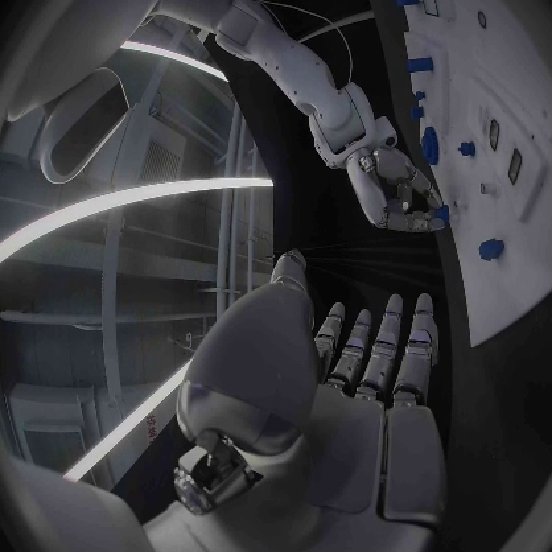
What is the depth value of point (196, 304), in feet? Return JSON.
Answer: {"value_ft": 7.6}
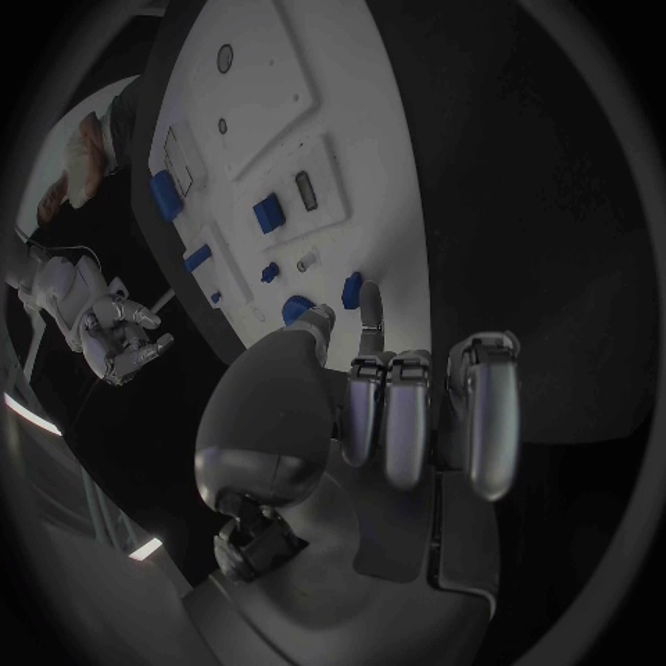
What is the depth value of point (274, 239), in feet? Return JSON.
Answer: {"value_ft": 0.5}
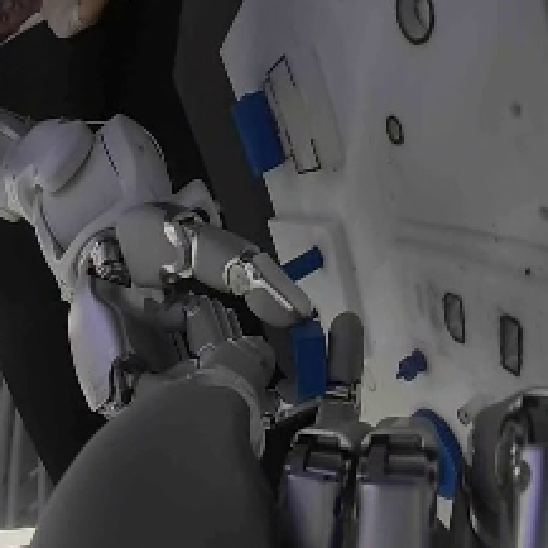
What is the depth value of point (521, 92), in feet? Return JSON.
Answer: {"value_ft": 0.3}
